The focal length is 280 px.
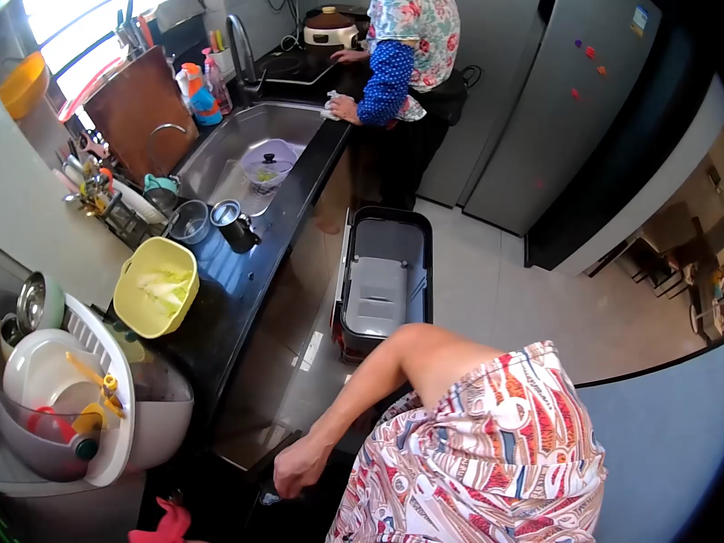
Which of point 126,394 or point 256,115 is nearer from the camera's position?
point 126,394

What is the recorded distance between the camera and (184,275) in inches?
21.78

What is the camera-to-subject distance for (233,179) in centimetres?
91.1

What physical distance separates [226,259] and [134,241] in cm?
101.8

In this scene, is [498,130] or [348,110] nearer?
[348,110]

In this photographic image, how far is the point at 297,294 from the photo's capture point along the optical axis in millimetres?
1268

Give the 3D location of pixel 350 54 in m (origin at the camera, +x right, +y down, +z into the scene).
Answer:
(-0.020, -0.813, 0.813)

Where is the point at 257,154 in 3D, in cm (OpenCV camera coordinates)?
(-39.2, -45.2, 94.8)

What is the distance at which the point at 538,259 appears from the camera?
1527 mm

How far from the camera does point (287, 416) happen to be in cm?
115.9

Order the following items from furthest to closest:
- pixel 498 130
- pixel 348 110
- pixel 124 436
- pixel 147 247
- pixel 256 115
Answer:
pixel 498 130 > pixel 256 115 > pixel 348 110 > pixel 147 247 > pixel 124 436

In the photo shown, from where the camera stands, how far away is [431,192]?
1.636m

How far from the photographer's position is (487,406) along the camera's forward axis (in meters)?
0.155

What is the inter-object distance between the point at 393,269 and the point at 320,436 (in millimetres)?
628

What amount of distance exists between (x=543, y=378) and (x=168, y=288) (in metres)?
0.689

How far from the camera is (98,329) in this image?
269 mm

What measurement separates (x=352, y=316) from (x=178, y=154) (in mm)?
782

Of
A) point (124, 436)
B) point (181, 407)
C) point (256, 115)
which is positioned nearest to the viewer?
point (124, 436)

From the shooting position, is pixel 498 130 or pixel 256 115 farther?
pixel 498 130

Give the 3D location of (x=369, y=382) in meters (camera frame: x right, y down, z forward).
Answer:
(0.012, 0.146, 0.348)

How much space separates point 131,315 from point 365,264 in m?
0.694

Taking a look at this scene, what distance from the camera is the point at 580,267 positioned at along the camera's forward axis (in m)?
1.498

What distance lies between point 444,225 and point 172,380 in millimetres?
1584
